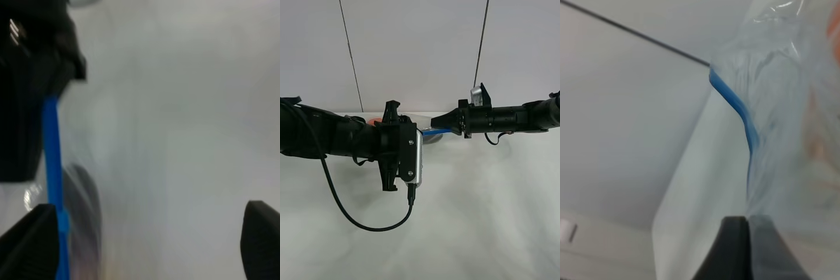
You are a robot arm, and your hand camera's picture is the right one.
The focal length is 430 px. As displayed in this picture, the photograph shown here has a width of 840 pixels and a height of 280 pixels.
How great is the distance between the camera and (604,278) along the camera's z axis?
1503 mm

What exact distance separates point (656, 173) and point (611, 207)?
123 millimetres

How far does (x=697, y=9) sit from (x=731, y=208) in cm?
34.8

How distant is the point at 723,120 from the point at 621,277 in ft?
3.473

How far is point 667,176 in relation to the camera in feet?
2.720

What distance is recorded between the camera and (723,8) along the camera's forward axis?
69.0 centimetres

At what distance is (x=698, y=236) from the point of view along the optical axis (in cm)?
56.0

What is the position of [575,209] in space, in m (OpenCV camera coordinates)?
(-0.238, 0.134, 0.855)

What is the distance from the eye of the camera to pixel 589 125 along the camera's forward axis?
30.04 inches

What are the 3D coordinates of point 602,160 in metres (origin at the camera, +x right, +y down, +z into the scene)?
(-0.178, 0.039, 0.805)

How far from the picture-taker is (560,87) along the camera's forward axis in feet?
2.374

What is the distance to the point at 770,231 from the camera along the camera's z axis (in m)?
0.105

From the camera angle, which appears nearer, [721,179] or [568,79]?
[721,179]

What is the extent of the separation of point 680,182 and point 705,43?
0.235m

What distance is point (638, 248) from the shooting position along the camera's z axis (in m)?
1.444

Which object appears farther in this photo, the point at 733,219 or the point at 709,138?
the point at 709,138

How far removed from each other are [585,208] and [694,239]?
36.0 cm

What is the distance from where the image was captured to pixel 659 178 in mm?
832

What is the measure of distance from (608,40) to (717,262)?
2.148 ft

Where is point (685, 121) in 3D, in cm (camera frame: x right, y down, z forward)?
(-2.6, -3.3, 77.4)

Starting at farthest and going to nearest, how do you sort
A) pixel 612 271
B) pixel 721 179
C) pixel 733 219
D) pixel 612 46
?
pixel 612 271 → pixel 612 46 → pixel 721 179 → pixel 733 219

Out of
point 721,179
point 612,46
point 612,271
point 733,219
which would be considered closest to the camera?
point 733,219

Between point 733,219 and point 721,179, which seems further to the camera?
point 721,179
